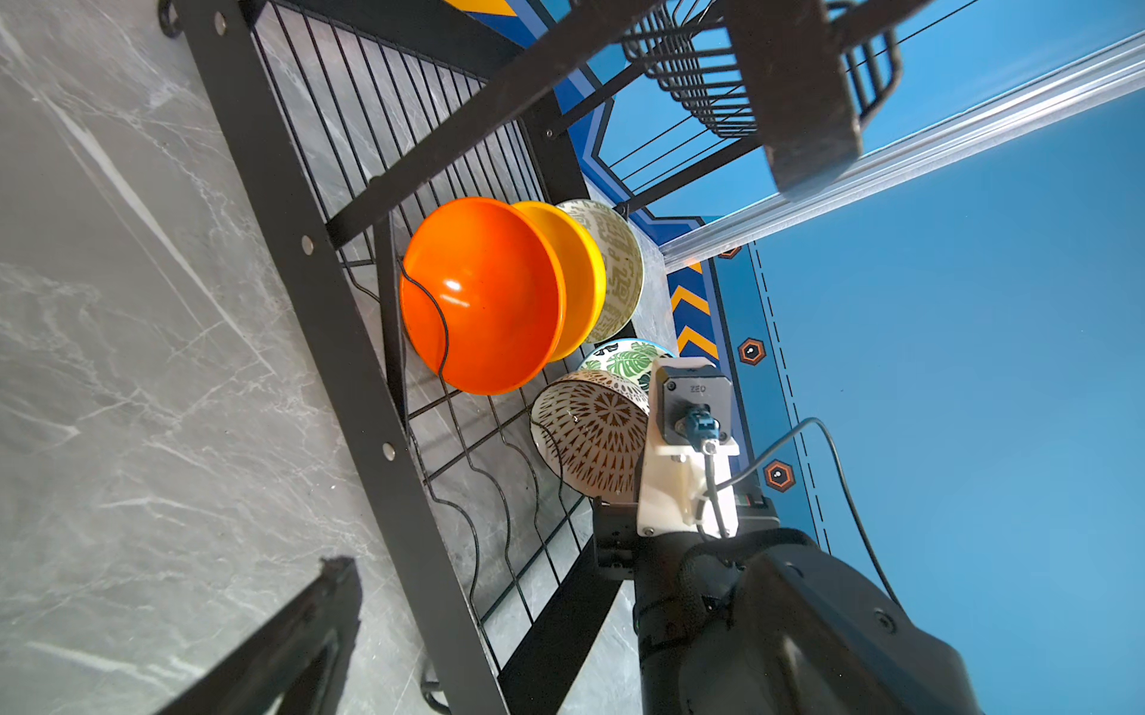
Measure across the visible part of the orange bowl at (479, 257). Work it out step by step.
Real span: about 11.3 cm
Edge pixels: (470, 393), (495, 200)
Span in pixels = sqrt((495 - 470)^2 + (393 - 200)^2) = 195 px
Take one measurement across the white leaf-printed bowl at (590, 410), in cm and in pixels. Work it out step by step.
Real span: about 10.4 cm
Edge pixels: (575, 488), (598, 370)
Span in pixels = sqrt((598 - 575)^2 + (488 - 370)^2) = 120 px
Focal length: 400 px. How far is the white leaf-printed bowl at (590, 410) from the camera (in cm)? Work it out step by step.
Distance from the camera = focal length * real span / span in pixels = 400 * 10.4 / 120 = 34.7 cm
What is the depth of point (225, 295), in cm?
20.0
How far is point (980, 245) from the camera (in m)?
0.55
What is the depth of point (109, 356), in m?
0.16
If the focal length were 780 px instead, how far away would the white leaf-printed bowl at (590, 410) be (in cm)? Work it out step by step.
Distance from the camera = focal length * real span / span in pixels = 780 * 10.4 / 120 = 67.6 cm
